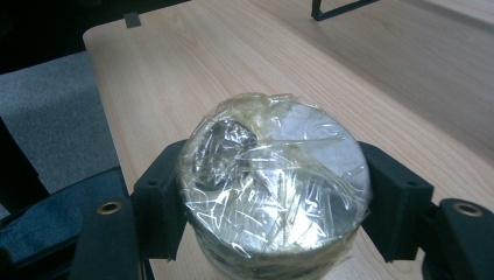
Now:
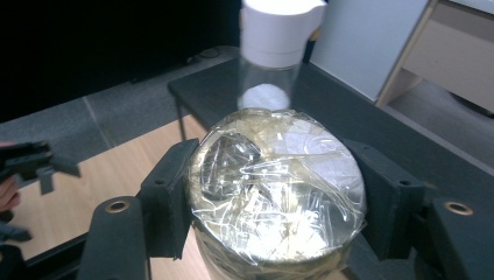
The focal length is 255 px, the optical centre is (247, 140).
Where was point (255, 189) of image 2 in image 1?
moved
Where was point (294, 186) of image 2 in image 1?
moved
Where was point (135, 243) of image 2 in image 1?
on the gripper
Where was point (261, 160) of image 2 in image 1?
moved
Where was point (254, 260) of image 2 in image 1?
moved
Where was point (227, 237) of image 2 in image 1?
moved
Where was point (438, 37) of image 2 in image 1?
out of view
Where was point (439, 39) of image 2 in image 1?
out of view
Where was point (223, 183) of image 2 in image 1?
moved
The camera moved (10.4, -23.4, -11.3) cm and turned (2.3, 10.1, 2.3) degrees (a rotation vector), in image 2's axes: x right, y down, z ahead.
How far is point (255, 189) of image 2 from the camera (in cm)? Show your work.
Same point in image 1: it moved, so can't triangulate
Depth by eye: about 8.0 cm
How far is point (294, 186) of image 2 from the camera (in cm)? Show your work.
Same point in image 1: it moved, so can't triangulate
Depth by eye: about 8.0 cm
